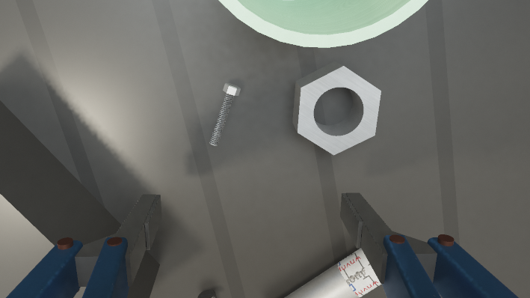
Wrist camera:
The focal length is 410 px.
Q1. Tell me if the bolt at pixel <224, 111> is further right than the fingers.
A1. No.

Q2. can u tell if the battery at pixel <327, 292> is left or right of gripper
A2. The answer is right.

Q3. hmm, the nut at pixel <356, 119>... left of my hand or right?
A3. Pretty sure it's right.

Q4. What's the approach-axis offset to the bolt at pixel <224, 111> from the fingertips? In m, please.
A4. That'd be 0.023 meters.

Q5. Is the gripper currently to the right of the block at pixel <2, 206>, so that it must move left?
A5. Yes.

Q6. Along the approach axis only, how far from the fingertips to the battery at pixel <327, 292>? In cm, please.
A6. 1.1 centimeters ahead.

